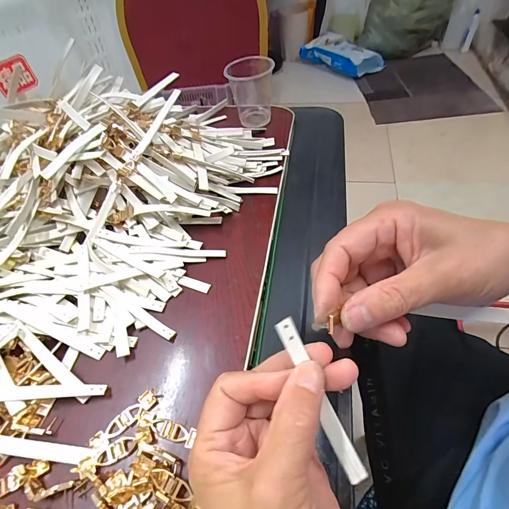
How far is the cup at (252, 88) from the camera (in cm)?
44.8
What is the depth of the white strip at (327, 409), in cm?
16.9
